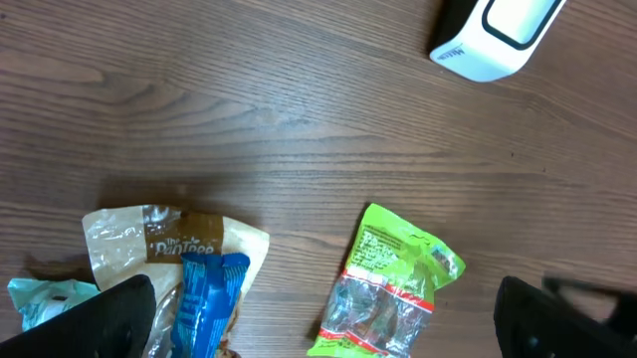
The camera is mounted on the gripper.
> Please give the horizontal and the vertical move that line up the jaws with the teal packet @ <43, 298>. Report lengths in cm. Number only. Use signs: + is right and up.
-22.3, -12.8
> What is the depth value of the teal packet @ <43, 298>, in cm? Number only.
25.8
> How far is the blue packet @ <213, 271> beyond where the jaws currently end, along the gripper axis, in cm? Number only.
13.8
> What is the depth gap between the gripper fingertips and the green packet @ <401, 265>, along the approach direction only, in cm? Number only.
23.5
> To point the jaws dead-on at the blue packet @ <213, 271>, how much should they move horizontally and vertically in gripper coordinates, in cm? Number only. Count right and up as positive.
-8.9, -11.7
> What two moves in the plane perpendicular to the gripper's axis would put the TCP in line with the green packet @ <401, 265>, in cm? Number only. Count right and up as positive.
+9.8, -19.2
